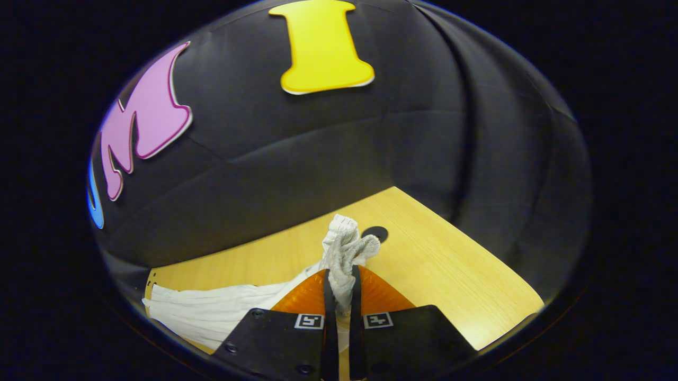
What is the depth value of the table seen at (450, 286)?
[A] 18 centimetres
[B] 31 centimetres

A

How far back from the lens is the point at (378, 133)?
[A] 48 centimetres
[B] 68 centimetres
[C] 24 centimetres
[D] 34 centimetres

D

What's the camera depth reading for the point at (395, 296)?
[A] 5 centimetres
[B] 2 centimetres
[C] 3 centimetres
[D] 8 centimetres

D

